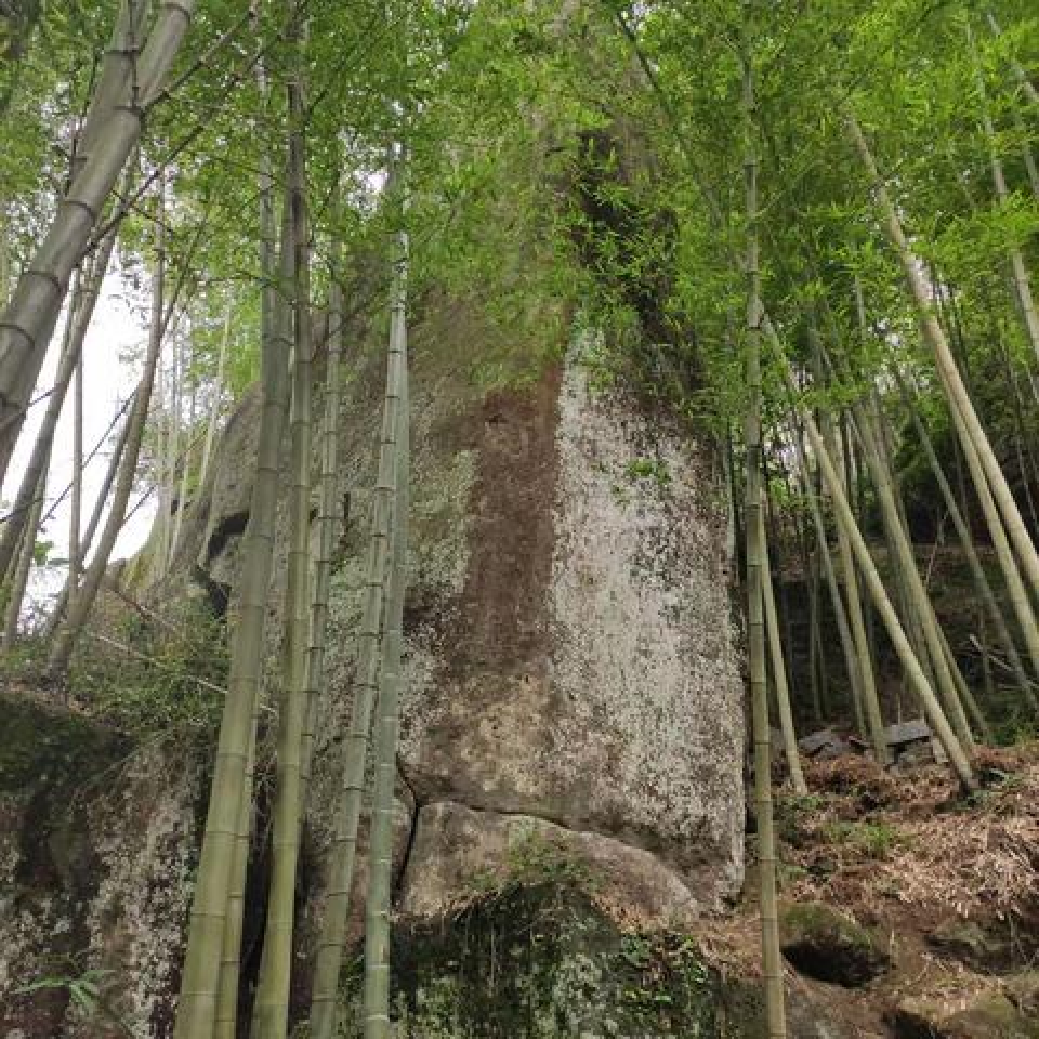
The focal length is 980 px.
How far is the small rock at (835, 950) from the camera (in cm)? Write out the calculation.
Endpoints: (779, 914), (887, 969)
Physical size ≈ 39.5 cm
Size in pixels = √((887 − 779)² + (969 − 914)²) = 121 px
Distance = focal length × physical size ÷ size in pixels = 980 × 39.5 ÷ 121 = 319.9 cm
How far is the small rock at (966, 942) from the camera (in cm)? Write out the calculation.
Endpoints: (926, 934), (1014, 964)
Physical size ≈ 30.8 cm
Size in pixels = √((1014 − 926)² + (964 − 934)²) = 93 px
Distance = focal length × physical size ÷ size in pixels = 980 × 30.8 ÷ 93 = 324.6 cm
